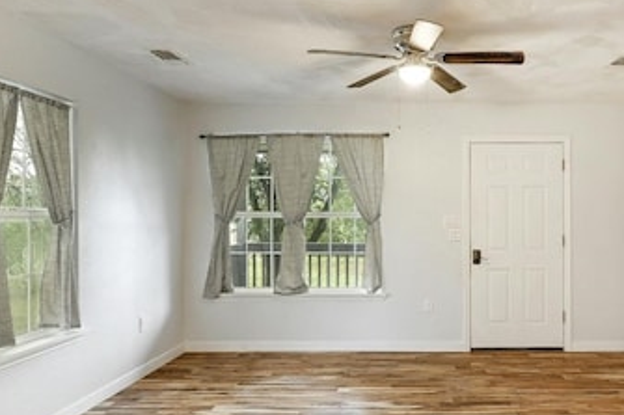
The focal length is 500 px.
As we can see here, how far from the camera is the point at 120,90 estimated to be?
13.7ft

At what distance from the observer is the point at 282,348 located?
16.6 feet

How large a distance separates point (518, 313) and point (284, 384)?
2.37 m

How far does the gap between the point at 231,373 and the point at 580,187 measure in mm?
3682

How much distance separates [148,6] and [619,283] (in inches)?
180

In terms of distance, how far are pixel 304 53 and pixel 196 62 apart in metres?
0.87

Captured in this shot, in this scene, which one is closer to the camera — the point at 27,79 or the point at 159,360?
the point at 27,79

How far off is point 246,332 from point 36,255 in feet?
7.07

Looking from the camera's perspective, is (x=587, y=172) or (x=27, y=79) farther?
(x=587, y=172)

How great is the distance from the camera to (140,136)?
4.49 metres

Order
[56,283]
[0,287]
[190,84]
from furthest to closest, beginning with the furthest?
[190,84], [56,283], [0,287]

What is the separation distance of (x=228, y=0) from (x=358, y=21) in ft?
2.27

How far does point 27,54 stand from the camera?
3240 millimetres

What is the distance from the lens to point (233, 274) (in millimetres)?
5257

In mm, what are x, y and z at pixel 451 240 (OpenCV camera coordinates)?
(1416, 334, 4802)

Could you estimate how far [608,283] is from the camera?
4490mm

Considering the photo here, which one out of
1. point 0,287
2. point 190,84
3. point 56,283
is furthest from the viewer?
point 190,84

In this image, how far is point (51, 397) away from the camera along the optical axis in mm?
3428

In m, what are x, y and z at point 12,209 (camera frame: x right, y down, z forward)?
(-1.71, 0.01, 3.31)

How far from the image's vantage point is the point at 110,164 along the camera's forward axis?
409cm

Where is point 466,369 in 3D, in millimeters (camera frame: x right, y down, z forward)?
(1377, 1425, 4207)

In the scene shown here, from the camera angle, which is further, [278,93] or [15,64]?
[278,93]

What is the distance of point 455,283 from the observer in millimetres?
4794
